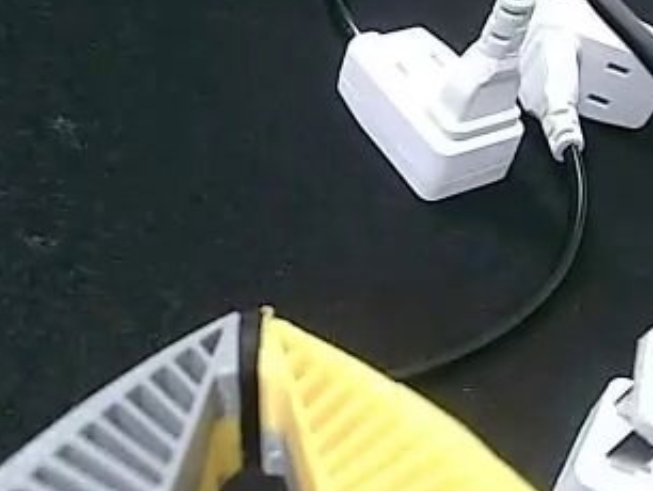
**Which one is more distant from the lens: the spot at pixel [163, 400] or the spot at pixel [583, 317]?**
The spot at pixel [583, 317].

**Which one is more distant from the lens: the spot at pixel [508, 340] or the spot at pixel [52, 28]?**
The spot at pixel [52, 28].

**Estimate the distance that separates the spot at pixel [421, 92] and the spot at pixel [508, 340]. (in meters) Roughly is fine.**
~0.07 metres.

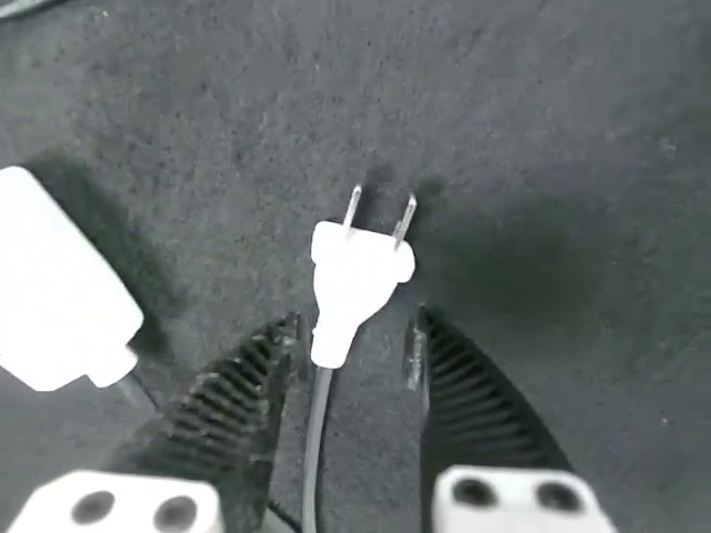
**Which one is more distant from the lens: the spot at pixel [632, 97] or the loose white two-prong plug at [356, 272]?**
The loose white two-prong plug at [356, 272].

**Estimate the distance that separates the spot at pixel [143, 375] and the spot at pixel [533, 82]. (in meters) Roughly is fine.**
~0.13 metres.

